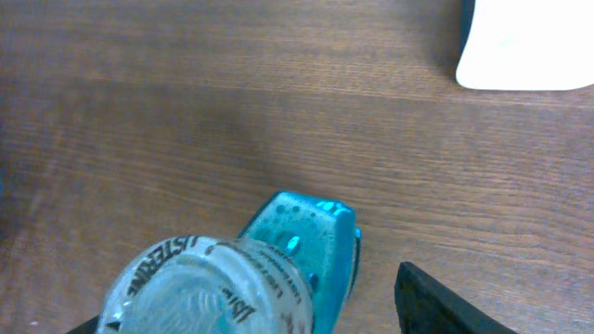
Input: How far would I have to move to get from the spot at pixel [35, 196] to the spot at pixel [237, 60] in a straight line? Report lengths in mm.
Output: 229 millimeters
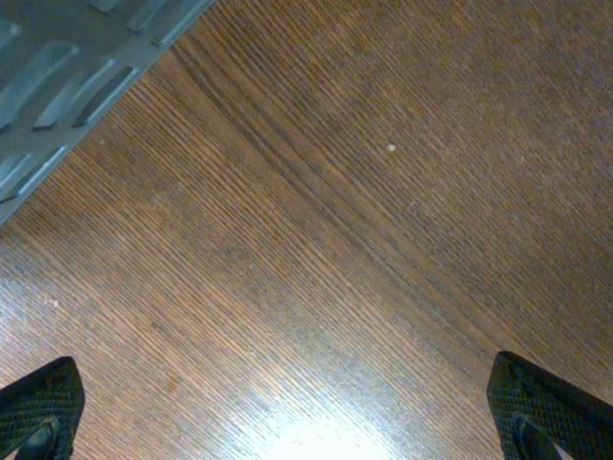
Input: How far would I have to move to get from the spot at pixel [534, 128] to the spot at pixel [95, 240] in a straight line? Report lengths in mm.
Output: 205 millimeters
